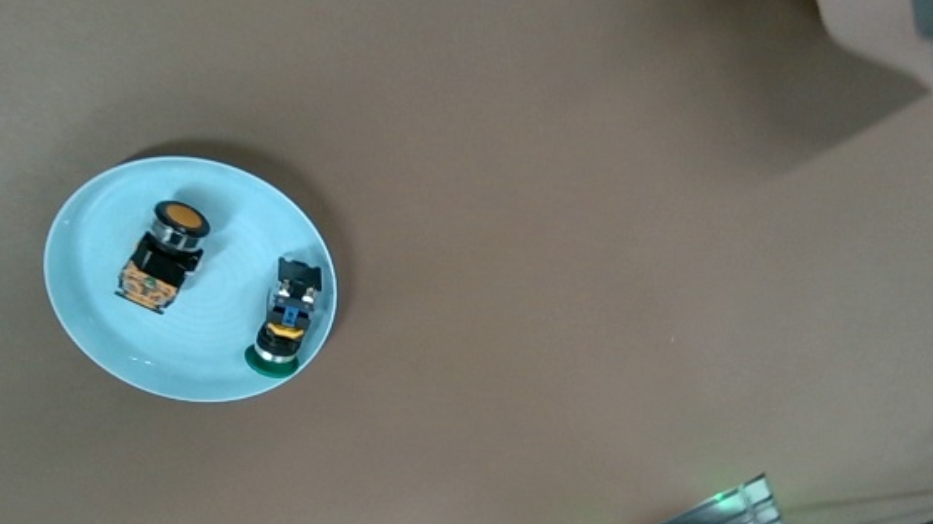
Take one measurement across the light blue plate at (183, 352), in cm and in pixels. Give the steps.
Actual size ≈ 18.5 cm
Edges: (46, 279), (334, 279)
Apparent size = 334 - 46 = 288 px
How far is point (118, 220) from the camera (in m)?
0.420
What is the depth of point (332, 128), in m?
0.409
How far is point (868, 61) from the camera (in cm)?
43.0
